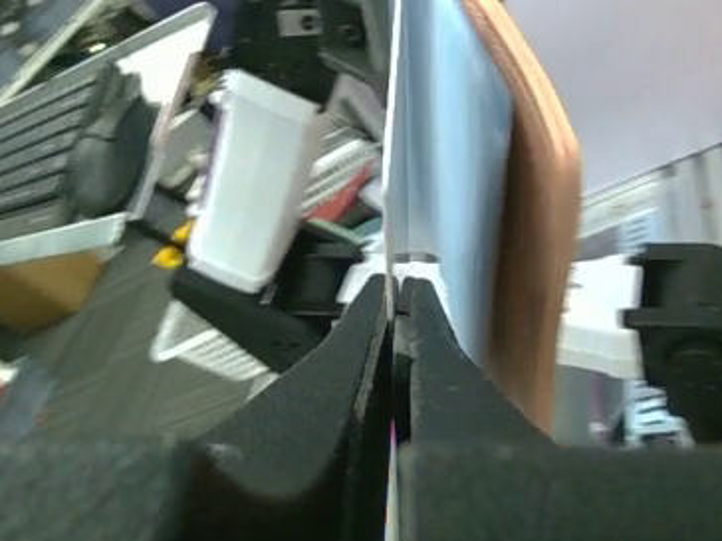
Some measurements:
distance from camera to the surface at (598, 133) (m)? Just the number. 0.793
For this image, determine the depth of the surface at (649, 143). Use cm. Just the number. 78.6
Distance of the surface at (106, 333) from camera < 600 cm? yes
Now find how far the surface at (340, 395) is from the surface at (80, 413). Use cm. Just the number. 350.8
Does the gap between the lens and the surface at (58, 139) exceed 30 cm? yes
